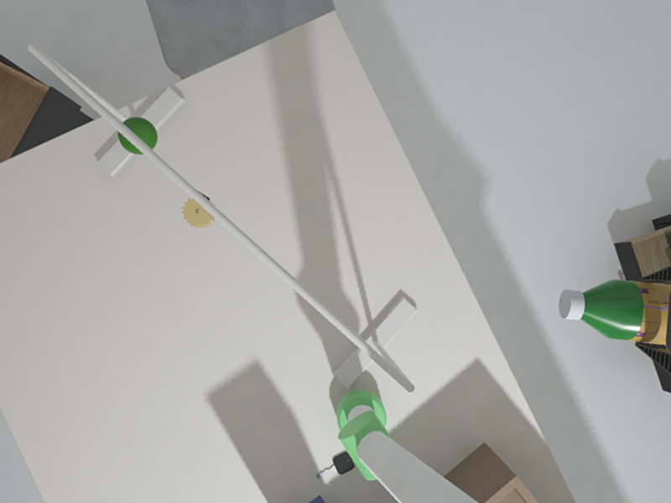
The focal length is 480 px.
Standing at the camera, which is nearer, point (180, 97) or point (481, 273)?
point (180, 97)

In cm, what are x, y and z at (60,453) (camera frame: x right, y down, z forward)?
(-41.0, 30.2, 71.4)

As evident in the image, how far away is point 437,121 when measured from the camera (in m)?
1.65

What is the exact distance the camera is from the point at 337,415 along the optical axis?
2.296ft

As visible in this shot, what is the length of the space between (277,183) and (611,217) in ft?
4.57

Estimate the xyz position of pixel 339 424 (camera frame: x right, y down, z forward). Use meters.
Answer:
(0.005, 0.252, 0.697)

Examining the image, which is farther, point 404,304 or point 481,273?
point 481,273

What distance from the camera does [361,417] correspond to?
61.0 cm

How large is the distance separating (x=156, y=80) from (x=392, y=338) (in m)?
1.34

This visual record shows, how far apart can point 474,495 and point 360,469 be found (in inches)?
6.98

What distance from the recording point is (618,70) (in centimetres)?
167.7

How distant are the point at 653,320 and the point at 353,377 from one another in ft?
1.32

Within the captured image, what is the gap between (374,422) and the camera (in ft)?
1.91

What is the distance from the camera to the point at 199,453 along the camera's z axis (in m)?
0.72

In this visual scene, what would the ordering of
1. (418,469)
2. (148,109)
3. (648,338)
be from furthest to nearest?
(148,109) → (648,338) → (418,469)

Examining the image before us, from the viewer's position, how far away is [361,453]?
0.56 meters

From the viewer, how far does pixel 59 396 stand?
0.72m
